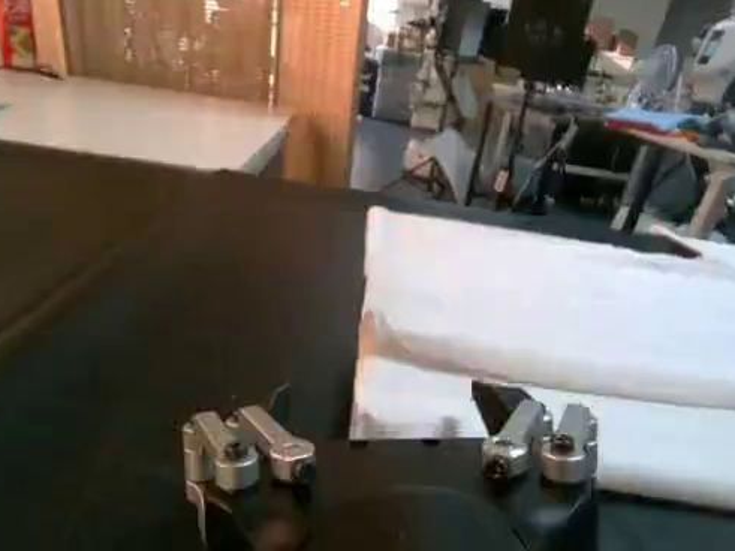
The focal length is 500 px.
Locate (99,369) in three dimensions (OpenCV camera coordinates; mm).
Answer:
(-140, 49, 254)

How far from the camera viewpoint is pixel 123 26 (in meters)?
1.232

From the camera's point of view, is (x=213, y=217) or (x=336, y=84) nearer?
(x=213, y=217)

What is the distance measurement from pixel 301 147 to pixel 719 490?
106.3 cm

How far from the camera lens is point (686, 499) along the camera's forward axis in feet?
0.733

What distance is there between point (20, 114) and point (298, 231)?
0.595 m

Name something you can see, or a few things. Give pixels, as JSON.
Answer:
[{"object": "shirt", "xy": [589, 324]}]

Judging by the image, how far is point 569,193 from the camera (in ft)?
13.276

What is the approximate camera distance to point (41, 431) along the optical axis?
21.4cm

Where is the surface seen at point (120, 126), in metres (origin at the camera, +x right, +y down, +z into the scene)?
(-0.379, -0.228, 0.749)

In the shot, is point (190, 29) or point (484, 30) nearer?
point (190, 29)

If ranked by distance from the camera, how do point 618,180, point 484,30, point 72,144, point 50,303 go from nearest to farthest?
point 50,303 < point 72,144 < point 484,30 < point 618,180

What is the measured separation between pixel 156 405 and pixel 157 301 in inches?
3.97

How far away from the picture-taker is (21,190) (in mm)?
461

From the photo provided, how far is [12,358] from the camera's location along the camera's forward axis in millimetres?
253

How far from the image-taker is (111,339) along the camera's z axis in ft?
0.915

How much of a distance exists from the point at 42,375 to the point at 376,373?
6.74 inches

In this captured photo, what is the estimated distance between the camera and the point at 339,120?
3.405ft
